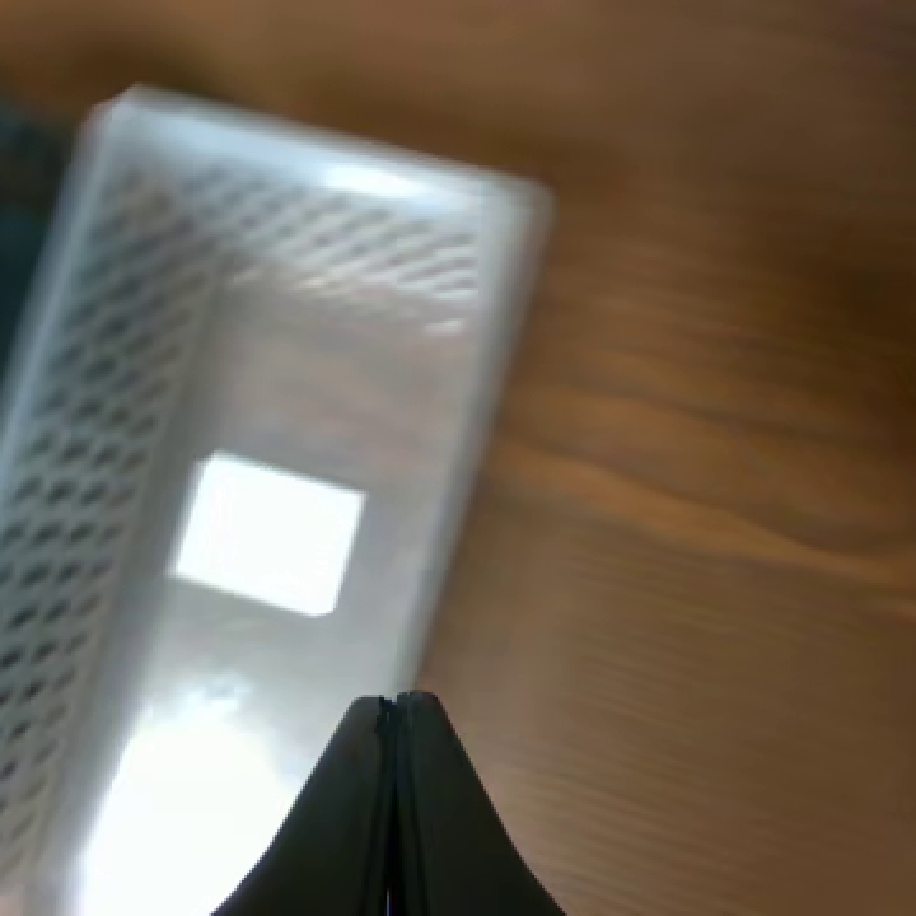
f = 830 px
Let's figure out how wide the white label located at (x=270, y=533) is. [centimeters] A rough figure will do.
6
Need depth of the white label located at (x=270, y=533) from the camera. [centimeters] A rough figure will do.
30
